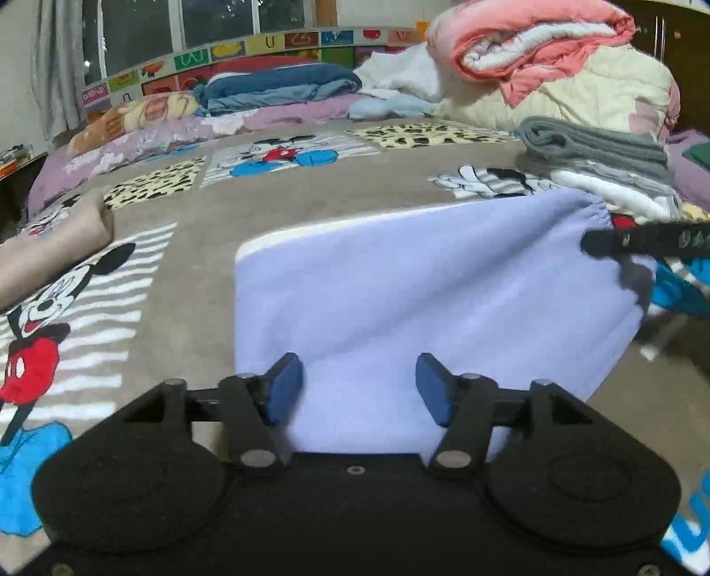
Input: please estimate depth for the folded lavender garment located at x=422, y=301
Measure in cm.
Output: About 15.0 centimetres
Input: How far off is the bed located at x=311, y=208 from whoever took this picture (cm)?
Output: About 33.0 centimetres
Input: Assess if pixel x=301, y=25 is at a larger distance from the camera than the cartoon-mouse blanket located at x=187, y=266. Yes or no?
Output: Yes
